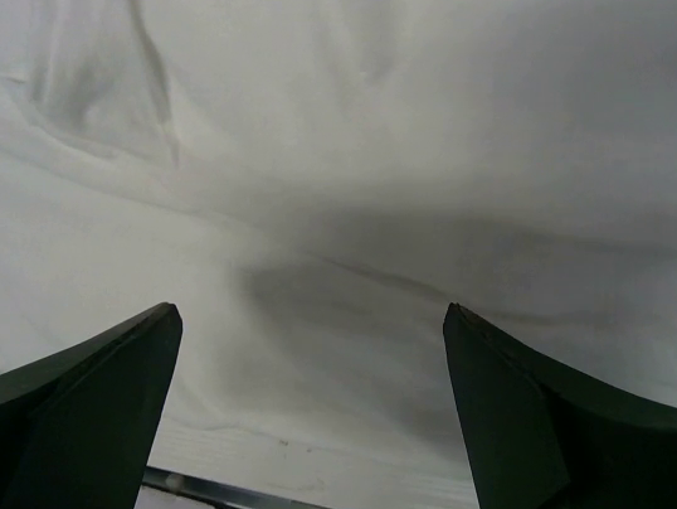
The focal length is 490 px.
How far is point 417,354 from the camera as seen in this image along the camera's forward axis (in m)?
0.175

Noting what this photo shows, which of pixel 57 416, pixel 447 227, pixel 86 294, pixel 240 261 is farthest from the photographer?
pixel 86 294

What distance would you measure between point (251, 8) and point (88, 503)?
0.124 metres

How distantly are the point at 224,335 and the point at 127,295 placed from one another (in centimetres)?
4.6

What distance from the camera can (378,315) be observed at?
0.172 meters

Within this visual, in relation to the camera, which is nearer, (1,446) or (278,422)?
(1,446)

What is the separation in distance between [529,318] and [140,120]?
141mm

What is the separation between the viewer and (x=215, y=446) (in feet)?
0.797

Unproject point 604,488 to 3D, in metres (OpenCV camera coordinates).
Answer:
(0.035, 0.030, 0.063)

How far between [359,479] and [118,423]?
0.467 feet

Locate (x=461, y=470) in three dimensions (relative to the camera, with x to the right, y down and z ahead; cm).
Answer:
(5.0, 8.7, 19.7)

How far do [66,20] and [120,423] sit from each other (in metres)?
0.124

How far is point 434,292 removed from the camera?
0.525 ft

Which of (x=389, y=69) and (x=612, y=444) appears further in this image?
(x=389, y=69)

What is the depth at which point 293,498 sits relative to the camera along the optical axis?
9.58 inches

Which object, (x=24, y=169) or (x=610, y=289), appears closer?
(x=610, y=289)

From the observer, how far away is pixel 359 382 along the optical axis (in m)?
0.190

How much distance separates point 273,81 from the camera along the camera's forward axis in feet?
0.464

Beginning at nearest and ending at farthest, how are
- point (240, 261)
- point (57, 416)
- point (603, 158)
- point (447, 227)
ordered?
point (57, 416) → point (603, 158) → point (447, 227) → point (240, 261)

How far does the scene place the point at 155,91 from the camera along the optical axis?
154 millimetres

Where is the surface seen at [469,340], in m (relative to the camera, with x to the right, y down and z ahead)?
(0.033, 0.022, 0.124)

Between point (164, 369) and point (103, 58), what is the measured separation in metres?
0.099

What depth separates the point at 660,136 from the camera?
0.119m
